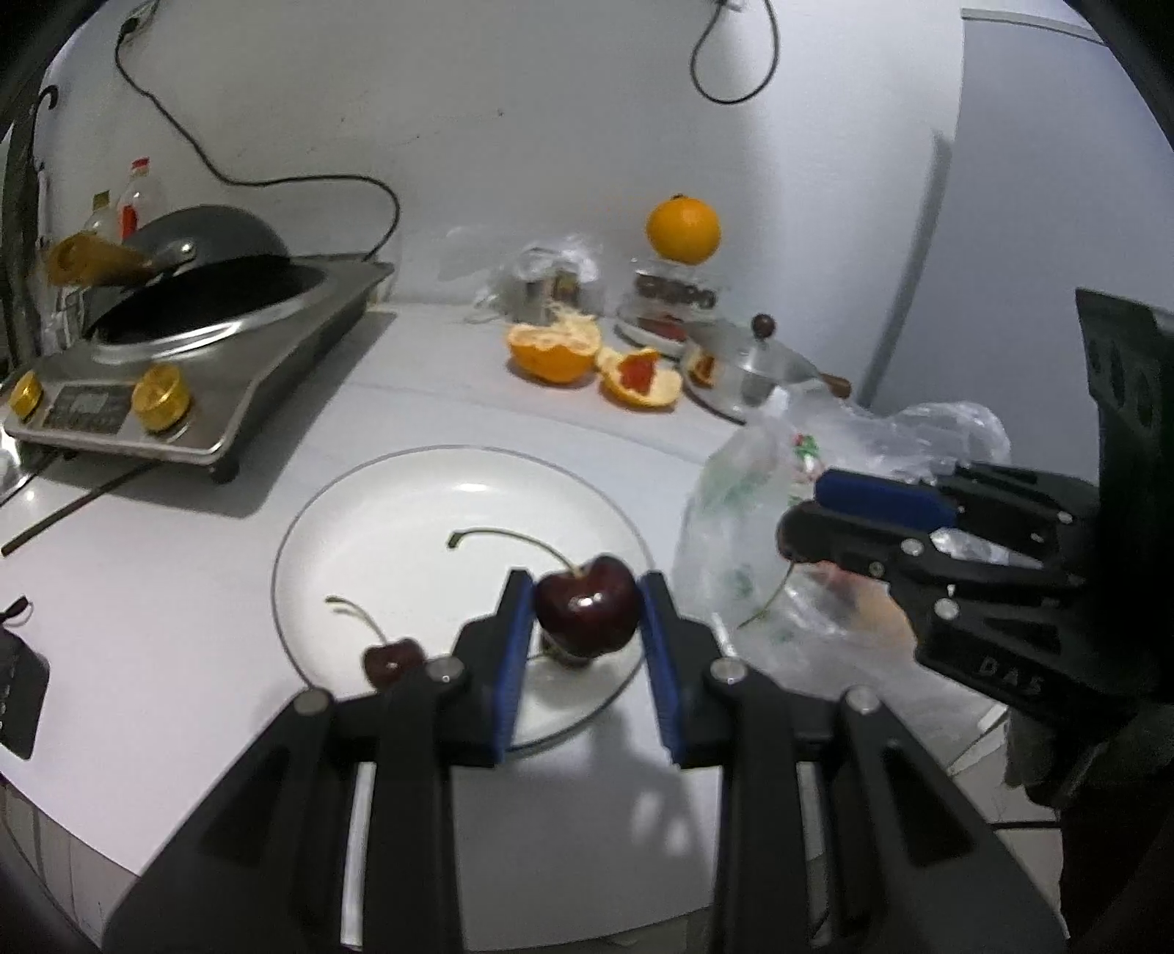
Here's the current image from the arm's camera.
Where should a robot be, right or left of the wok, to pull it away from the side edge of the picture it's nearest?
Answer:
right
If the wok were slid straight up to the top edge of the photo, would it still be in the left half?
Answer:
yes
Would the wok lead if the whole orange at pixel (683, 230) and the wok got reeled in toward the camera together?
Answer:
yes
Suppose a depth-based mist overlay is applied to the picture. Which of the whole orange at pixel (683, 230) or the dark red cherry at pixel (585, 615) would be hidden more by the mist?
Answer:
the whole orange
